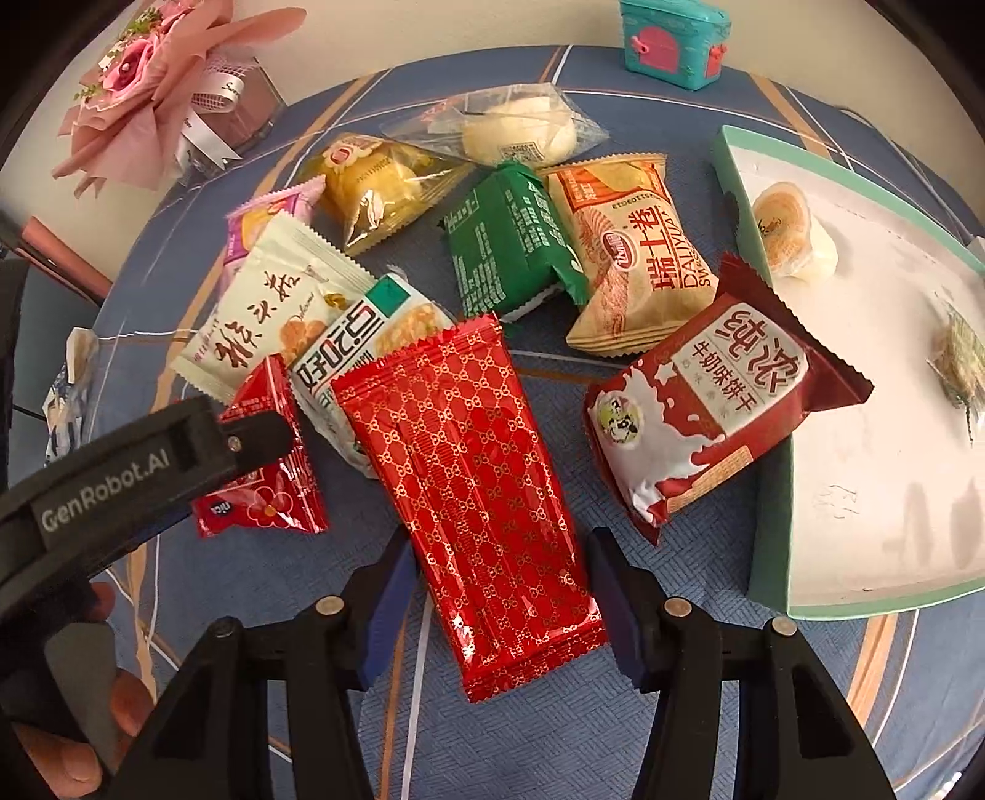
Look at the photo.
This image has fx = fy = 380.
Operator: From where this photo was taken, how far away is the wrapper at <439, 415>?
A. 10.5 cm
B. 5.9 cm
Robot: A.
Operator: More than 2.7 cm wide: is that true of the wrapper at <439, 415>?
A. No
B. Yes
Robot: B.
